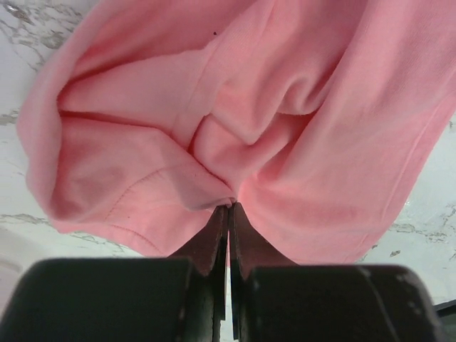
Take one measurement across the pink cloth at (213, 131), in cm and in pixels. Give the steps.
Physical size ≈ 22.7 cm
Endpoints: (18, 131), (441, 131)
Apparent size = 441 − 18 = 423 px
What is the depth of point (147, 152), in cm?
15.0
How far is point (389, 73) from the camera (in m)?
0.120
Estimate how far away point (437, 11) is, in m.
0.109
